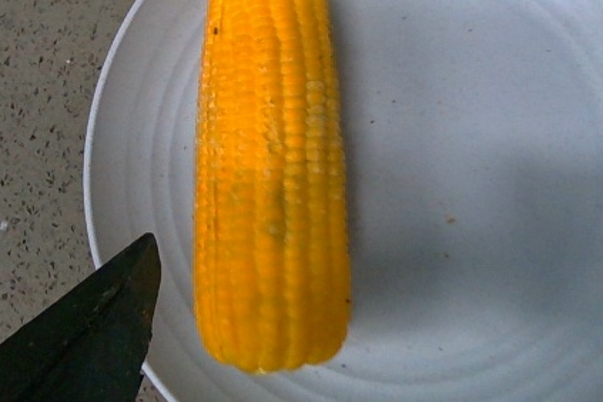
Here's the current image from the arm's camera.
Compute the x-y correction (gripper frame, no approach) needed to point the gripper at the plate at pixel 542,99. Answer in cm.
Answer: 6.7 centimetres right and 2.7 centimetres down
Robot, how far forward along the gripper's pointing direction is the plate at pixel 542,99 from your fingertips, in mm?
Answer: ~109 millimetres
